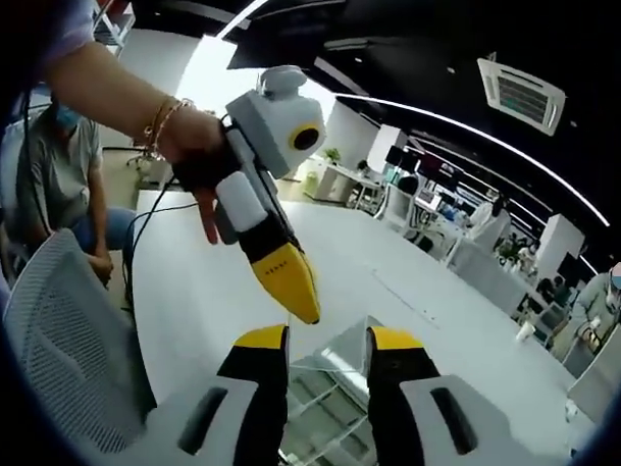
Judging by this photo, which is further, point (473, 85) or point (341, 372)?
point (473, 85)

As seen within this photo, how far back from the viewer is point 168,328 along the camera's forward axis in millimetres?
228

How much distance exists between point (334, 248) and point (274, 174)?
1.702 feet

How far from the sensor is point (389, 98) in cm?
404.5

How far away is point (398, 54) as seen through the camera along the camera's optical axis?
2220 mm

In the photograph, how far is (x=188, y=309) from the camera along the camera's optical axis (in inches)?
10.80

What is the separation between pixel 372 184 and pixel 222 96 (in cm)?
360.1

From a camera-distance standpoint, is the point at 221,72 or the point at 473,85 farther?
the point at 221,72

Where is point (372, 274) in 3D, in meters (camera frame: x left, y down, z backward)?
(-0.185, 0.125, -0.615)

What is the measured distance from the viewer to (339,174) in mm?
4508

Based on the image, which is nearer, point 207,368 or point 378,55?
point 207,368

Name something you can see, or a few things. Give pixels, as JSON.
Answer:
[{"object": "seated person", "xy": [64, 177]}]

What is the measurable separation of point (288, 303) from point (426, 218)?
10.955 ft

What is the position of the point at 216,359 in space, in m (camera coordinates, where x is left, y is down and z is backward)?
(0.123, 0.164, -0.225)

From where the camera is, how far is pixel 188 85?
2.852m

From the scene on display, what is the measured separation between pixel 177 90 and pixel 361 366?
462.2 centimetres

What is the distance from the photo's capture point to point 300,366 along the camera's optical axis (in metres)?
0.226

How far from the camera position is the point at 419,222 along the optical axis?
258.1 cm
